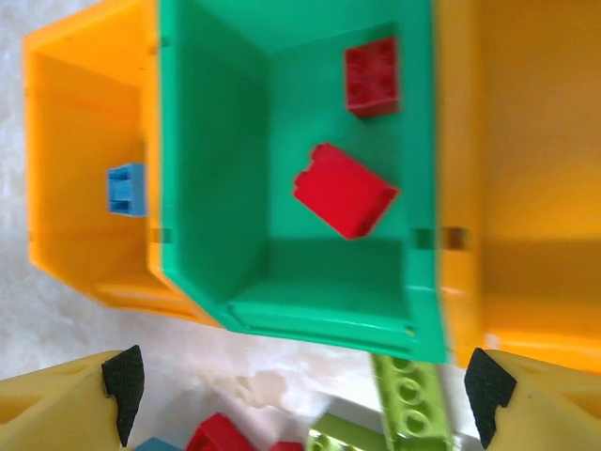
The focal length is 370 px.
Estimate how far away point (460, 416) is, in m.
0.186
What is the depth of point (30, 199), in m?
0.227
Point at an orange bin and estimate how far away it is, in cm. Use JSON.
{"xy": [84, 141], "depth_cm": 25.1}
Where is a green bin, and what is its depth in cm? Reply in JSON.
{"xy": [216, 188], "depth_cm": 19.3}
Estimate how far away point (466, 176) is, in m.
0.109
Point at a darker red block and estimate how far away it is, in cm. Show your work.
Position in the image: (373, 77)
Opposite edges: (371, 42), (372, 117)
Apparent size = √((372 − 371)² + (117 − 42)²) = 75 px
Actual size ≈ 3.6 cm
Depth = focal length × actual size ÷ apparent size = 370 × 3.6 ÷ 75 = 17.8 cm
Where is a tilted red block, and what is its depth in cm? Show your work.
Position in the image: (343, 193)
Opposite edges: (323, 220), (361, 165)
Apparent size = √((361 − 323)² + (220 − 165)²) = 67 px
Actual size ≈ 3.2 cm
Depth = focal length × actual size ÷ apparent size = 370 × 3.2 ÷ 67 = 17.7 cm
